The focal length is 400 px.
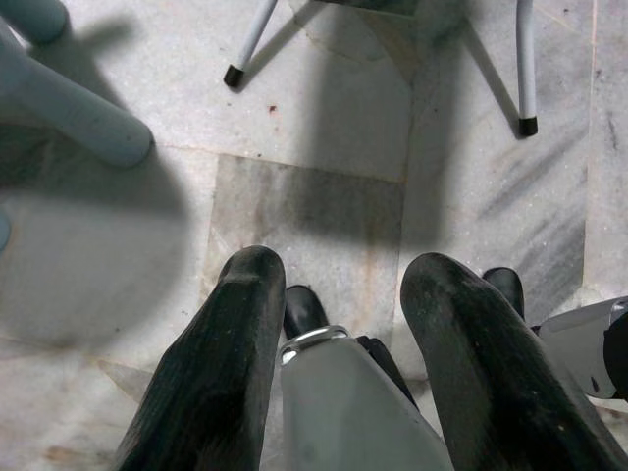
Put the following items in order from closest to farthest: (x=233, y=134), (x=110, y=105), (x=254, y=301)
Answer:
(x=254, y=301) < (x=110, y=105) < (x=233, y=134)

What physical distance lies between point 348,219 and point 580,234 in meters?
0.400

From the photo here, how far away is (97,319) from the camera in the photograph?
0.634 metres

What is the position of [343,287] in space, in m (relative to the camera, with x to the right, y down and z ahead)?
(0.042, 0.084, 0.651)

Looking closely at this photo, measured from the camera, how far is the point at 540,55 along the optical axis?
68.5 centimetres

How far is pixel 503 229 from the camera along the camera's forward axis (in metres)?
0.671

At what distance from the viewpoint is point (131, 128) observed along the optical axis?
59.0cm

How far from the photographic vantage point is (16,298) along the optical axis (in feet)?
2.061

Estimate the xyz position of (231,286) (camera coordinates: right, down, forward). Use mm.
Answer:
(-17, 9, 76)

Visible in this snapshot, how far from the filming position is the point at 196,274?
64.4 centimetres

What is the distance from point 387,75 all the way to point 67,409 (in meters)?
0.755

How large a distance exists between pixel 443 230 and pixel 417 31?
13.45 inches

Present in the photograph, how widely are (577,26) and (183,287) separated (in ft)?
2.650

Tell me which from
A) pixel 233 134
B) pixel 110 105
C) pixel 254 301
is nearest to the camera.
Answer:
pixel 254 301

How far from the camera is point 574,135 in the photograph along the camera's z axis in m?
0.684

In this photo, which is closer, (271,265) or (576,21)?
(271,265)

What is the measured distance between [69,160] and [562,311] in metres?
0.855

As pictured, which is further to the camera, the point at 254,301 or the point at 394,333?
the point at 394,333

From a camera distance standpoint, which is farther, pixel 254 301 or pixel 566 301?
pixel 566 301

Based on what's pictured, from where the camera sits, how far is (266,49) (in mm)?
659

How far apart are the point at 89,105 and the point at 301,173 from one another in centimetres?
31.3

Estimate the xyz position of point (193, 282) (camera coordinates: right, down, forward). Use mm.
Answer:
(-201, 73, 643)

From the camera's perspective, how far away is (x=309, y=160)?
0.658 meters
